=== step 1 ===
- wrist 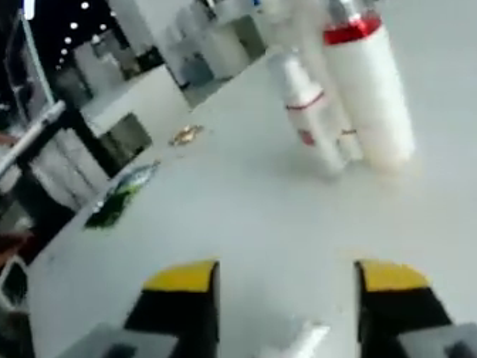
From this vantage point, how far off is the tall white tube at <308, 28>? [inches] 7.7
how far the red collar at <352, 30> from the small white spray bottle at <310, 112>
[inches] 2.8
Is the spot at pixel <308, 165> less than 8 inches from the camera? nope
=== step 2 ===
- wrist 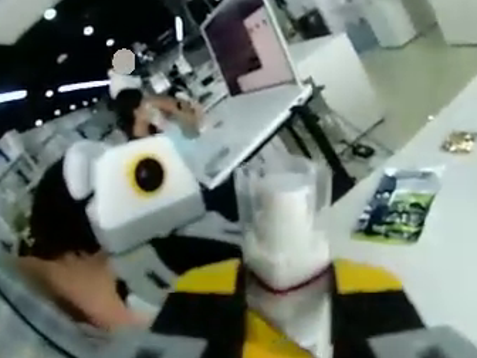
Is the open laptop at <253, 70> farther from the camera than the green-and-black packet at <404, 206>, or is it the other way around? open laptop
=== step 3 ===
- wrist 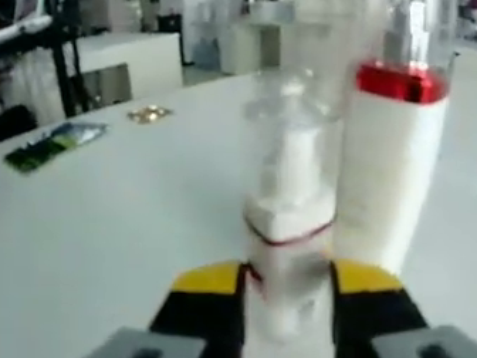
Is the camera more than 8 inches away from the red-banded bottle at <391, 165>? nope
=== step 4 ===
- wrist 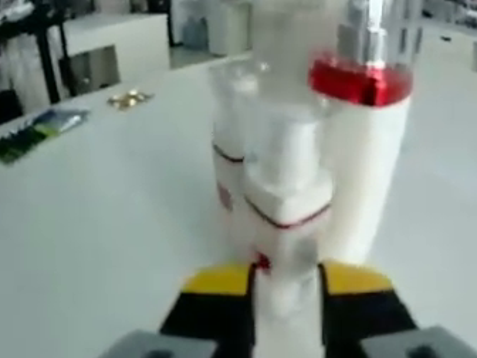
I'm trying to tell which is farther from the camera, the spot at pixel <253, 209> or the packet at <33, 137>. packet at <33, 137>
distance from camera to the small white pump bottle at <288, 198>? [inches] 3.9
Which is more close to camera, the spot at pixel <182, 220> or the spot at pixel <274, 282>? spot at pixel <274, 282>
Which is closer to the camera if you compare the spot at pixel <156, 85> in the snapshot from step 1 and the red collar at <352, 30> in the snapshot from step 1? red collar at <352, 30> in the snapshot from step 1
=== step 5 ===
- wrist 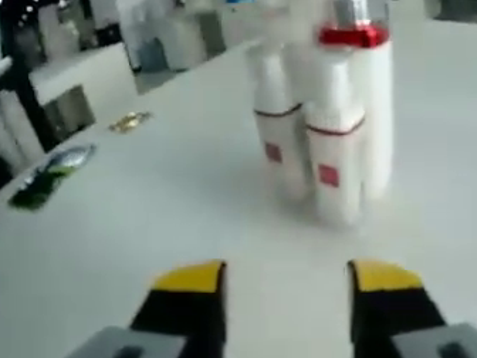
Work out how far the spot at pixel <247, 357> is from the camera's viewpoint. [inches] 5.6
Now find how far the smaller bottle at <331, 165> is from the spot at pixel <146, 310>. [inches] 4.8
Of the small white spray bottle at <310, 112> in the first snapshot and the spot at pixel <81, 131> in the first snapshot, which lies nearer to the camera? small white spray bottle at <310, 112> in the first snapshot
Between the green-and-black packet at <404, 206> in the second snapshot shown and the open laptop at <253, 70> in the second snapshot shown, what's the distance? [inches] 16.3
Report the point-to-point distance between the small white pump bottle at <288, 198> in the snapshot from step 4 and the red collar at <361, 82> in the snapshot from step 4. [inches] 1.9
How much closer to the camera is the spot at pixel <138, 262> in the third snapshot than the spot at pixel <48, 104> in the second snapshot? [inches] 192.1
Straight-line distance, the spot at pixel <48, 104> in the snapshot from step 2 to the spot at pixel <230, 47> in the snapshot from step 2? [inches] 236.4
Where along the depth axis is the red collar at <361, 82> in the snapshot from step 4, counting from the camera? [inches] 3.7
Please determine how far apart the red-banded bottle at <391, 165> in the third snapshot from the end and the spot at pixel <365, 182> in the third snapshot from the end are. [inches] 0.6
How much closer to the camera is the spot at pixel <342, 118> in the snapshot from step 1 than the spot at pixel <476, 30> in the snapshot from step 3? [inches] 104.5
